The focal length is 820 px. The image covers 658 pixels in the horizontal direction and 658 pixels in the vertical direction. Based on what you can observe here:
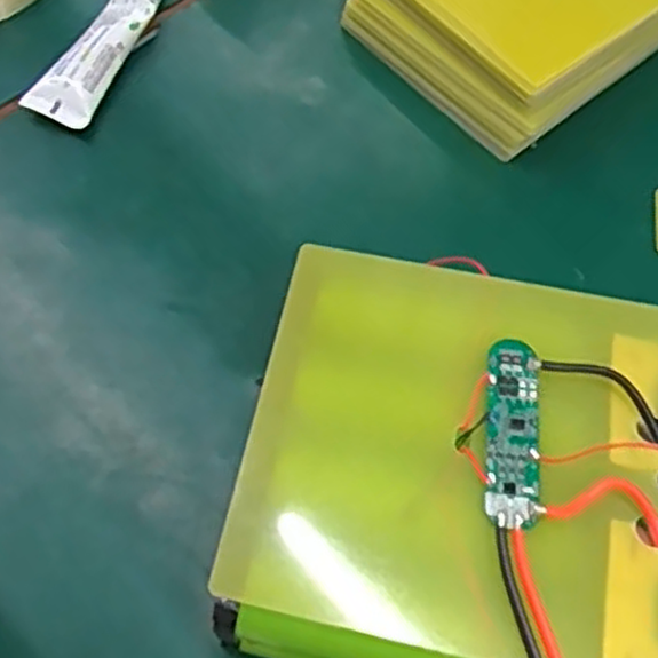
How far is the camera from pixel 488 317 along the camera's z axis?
0.307 metres

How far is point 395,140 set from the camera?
44.6 centimetres

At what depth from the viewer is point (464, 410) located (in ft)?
0.962

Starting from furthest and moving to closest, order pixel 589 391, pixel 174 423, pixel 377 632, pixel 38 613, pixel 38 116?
pixel 38 116, pixel 174 423, pixel 38 613, pixel 589 391, pixel 377 632

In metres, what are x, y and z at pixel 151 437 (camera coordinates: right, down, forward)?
(-0.078, 0.047, 0.363)

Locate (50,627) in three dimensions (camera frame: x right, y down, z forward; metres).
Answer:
(-0.108, 0.115, 0.326)

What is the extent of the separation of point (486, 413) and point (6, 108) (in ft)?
1.021

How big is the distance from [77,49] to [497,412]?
30.8 cm

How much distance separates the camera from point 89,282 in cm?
39.5

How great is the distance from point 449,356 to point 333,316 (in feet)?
0.145

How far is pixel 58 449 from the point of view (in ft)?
1.164

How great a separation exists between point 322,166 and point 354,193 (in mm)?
24

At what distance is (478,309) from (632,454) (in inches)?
2.81

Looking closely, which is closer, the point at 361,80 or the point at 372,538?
the point at 372,538

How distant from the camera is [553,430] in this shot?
28.9cm

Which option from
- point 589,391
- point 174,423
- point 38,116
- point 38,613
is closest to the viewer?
point 589,391

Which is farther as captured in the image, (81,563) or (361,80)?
(361,80)

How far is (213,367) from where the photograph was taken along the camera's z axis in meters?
0.376

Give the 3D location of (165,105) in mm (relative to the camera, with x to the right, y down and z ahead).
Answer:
(-89, -122, 435)

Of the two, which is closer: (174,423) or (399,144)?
(174,423)

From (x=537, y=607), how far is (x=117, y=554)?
0.549ft

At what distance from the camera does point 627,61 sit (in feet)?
1.506

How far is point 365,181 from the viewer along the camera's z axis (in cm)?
42.8
